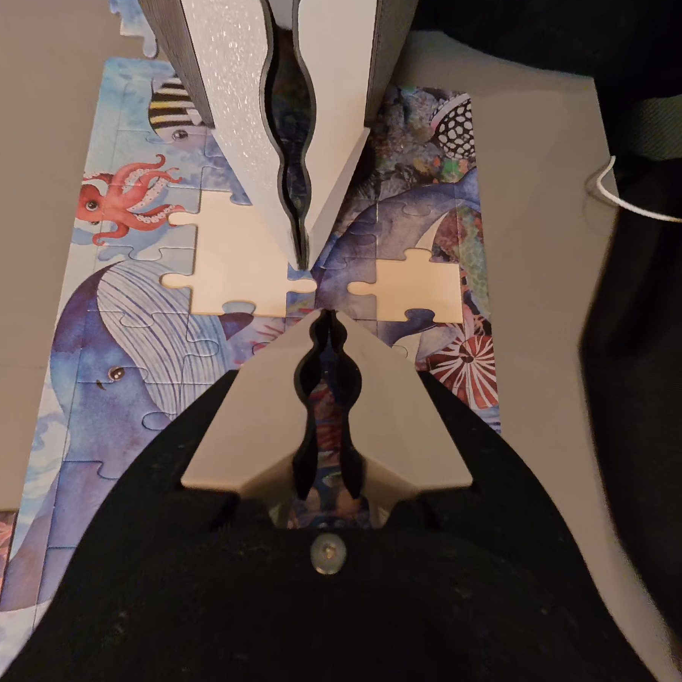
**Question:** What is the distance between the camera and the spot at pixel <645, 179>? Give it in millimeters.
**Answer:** 189 mm

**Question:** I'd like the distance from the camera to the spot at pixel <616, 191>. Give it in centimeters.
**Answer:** 19.2 cm

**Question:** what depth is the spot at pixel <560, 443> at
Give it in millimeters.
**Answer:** 156 mm

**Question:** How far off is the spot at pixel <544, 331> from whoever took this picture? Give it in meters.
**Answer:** 0.168 m

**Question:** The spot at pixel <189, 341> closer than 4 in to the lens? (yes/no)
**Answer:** No

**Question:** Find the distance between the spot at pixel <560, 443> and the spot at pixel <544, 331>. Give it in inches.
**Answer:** 2.3 in

